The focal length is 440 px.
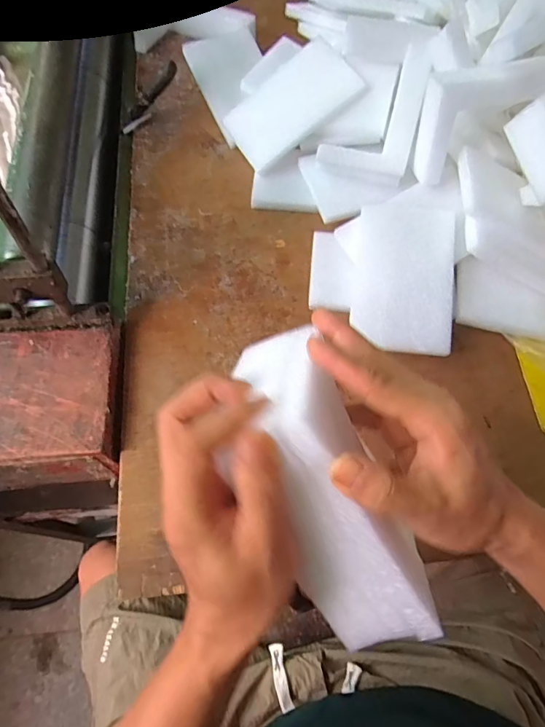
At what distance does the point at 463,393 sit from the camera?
19.19 inches

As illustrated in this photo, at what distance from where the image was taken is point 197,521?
213mm

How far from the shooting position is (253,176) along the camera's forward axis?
61.0 centimetres

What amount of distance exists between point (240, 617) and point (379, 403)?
133 millimetres

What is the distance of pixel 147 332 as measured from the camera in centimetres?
51.1

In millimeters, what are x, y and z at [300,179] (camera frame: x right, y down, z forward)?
(38, -250, 601)

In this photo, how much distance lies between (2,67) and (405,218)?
29.26 inches

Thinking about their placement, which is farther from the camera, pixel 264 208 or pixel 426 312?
pixel 264 208

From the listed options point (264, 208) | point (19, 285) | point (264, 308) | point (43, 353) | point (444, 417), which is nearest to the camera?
point (444, 417)

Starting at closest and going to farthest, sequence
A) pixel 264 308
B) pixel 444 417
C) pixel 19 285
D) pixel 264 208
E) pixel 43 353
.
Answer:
1. pixel 444 417
2. pixel 19 285
3. pixel 43 353
4. pixel 264 308
5. pixel 264 208

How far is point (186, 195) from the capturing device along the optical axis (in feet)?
1.998

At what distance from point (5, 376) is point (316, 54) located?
1.883ft

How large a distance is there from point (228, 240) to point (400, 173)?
231 mm

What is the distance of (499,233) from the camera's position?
48.2cm

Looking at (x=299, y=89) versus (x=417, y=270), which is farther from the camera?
(x=299, y=89)

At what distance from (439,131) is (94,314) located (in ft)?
1.415

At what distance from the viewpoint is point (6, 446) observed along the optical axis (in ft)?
1.393

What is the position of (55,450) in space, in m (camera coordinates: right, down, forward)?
(-0.210, 0.084, 0.428)

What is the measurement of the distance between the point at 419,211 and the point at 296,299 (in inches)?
6.93

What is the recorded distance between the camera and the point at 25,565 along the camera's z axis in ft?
3.652

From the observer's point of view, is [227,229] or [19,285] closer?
[19,285]

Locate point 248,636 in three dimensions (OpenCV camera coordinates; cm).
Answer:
(-1.3, 14.2, 23.0)

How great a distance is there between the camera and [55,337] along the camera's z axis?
479 millimetres
